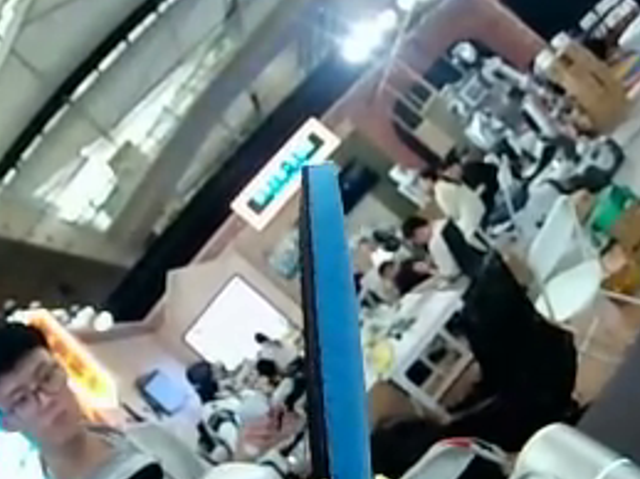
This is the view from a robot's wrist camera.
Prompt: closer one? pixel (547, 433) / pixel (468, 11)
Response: Comparing pixel (547, 433) with pixel (468, 11), the nearer to the camera is pixel (547, 433).

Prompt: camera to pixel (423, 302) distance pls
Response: The z-distance from the camera to pixel (423, 302) is 310 cm.

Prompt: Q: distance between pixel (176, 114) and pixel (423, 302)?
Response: The distance separating pixel (176, 114) and pixel (423, 302) is roughly 540 cm.

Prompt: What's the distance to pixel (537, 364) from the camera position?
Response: The camera sees pixel (537, 364) at a depth of 170 cm.

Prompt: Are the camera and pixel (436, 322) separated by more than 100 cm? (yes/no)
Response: Yes.

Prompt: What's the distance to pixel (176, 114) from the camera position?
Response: The depth of pixel (176, 114) is 721 cm.

